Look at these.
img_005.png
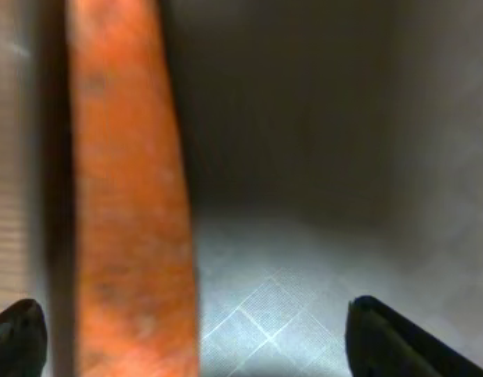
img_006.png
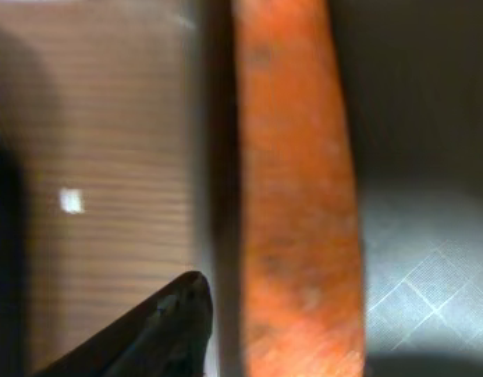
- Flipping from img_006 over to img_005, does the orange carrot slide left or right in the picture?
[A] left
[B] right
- A
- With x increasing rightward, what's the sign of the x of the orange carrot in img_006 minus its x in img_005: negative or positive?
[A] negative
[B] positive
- B
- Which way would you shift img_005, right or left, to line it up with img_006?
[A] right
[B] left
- A
